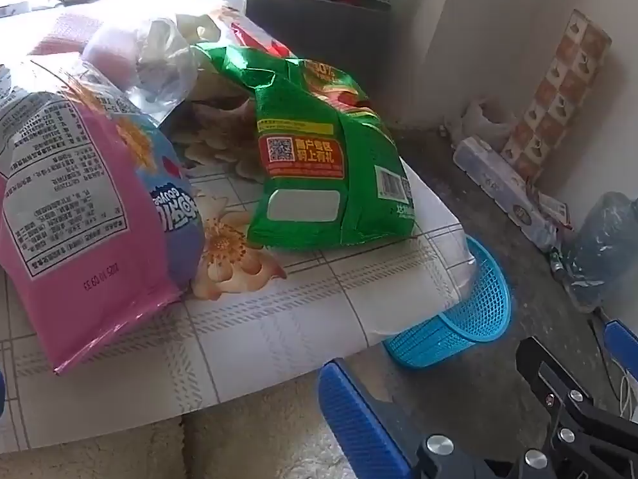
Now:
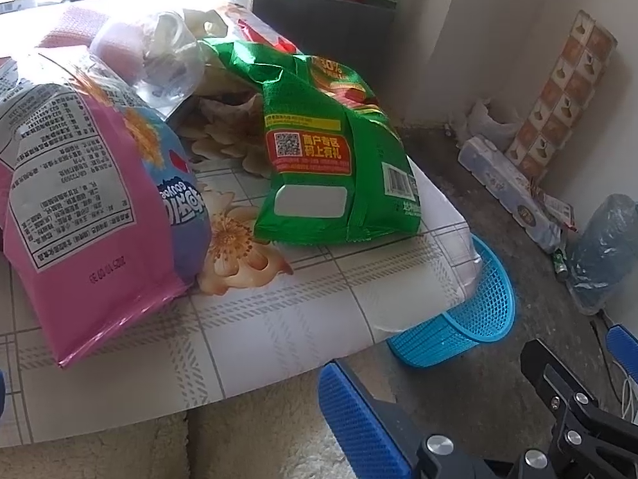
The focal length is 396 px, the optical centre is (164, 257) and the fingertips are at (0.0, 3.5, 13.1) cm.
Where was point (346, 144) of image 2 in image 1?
[339, 147]
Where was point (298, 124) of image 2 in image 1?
[291, 129]
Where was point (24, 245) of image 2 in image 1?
[18, 253]
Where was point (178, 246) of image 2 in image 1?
[172, 253]
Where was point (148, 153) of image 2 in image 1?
[141, 160]
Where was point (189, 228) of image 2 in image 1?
[182, 234]
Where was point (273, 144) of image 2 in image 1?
[266, 149]
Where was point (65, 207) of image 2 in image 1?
[58, 215]
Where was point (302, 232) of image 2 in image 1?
[296, 236]
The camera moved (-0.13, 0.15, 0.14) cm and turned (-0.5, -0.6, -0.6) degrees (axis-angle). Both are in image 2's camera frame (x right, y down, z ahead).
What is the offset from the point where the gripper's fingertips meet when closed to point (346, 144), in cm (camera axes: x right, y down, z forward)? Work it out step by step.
Same point in image 1: (339, 147)
Lens distortion: too large to triangulate
Estimated depth ≈ 24.5 cm
Right of the camera ≈ 12.6 cm
Down from the camera ≈ -7.8 cm
From the fingertips = (right, down, depth) - fingertips = (12.6, -7.8, 24.5) - (0.0, 3.5, 13.1) = (12.6, -11.3, 11.4) cm
If I closed now, would that point be between the fingertips? no
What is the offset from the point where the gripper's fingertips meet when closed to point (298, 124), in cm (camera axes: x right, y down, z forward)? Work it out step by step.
Same point in image 1: (291, 129)
Lens distortion: too large to triangulate
Estimated depth ≈ 24.0 cm
Right of the camera ≈ 8.9 cm
Down from the camera ≈ -8.7 cm
From the fingertips = (right, down, depth) - fingertips = (8.9, -8.7, 24.0) - (0.0, 3.5, 13.1) = (8.9, -12.2, 10.9) cm
If I closed now, would that point be between the fingertips? no
